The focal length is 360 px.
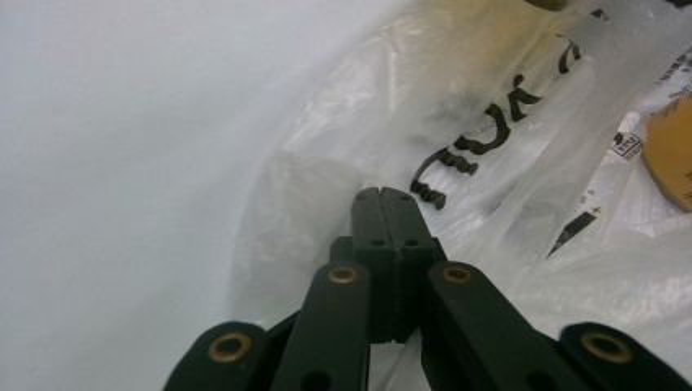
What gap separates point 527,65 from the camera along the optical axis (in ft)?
0.506

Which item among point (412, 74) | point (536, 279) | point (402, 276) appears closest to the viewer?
point (402, 276)

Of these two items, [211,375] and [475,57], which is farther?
[475,57]

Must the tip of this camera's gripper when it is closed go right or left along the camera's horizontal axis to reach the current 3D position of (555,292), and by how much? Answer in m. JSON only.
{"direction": "right", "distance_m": 0.055}

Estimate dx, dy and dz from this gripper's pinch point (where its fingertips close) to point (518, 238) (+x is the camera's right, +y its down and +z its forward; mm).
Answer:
(49, 7, 6)

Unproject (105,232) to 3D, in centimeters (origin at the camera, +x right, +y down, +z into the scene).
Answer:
(-8.2, 1.2, 11.9)

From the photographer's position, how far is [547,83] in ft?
0.490

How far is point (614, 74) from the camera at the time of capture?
15.4cm

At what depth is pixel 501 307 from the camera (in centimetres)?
6.2

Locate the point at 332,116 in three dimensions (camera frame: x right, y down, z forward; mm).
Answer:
(-6, -31, 139)

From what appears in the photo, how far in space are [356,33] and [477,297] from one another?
0.486 feet

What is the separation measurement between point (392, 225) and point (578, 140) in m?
0.097

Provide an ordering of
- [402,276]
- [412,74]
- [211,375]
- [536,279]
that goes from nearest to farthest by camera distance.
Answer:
1. [211,375]
2. [402,276]
3. [536,279]
4. [412,74]

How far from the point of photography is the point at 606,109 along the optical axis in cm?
14.4

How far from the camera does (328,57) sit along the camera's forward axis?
0.552 feet

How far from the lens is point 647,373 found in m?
0.051

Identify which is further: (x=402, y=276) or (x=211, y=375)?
(x=402, y=276)

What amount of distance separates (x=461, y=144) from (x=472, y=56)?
0.171 ft

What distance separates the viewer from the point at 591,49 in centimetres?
16.0

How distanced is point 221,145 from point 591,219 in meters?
0.141

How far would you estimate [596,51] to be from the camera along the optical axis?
15.9 centimetres

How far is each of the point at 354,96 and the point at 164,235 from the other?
0.090 m

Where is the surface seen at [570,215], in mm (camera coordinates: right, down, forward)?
(78, 7, 122)

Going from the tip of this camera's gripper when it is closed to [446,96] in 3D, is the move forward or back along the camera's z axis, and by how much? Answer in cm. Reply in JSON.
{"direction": "forward", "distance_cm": 3.3}

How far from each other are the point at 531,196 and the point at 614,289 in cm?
3.7

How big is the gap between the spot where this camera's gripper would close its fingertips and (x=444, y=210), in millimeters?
25
